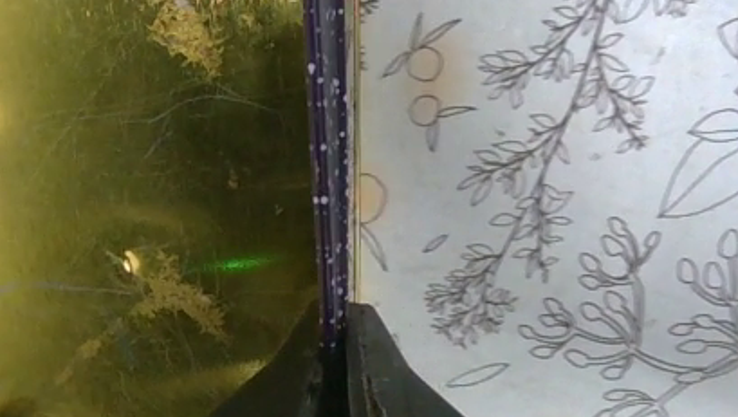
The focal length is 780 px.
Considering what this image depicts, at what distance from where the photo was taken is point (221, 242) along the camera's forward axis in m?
0.163

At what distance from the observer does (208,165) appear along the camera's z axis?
6.26 inches

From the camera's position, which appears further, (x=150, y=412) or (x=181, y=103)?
(x=150, y=412)

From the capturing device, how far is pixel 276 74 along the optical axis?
0.151m

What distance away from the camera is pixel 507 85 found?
15.3 centimetres

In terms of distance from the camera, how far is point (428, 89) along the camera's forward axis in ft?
0.505

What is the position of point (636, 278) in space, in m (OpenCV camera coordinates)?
(0.055, 0.015, 0.162)

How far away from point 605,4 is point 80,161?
0.109m

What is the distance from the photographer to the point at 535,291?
0.542 feet

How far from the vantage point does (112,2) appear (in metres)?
0.150

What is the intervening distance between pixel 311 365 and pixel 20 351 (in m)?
0.099

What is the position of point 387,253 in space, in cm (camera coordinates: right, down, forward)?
(0.4, 1.0, 16.5)

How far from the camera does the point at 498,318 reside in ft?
0.551

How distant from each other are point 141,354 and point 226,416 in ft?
0.298

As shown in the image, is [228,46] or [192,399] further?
[192,399]

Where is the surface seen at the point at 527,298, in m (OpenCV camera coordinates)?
(0.033, 0.019, 0.166)

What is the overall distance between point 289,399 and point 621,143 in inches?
3.61

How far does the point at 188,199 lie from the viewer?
16.1 cm

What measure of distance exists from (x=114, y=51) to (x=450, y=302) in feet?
0.282

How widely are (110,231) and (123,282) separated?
0.038ft

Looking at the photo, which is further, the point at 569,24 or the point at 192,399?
the point at 192,399
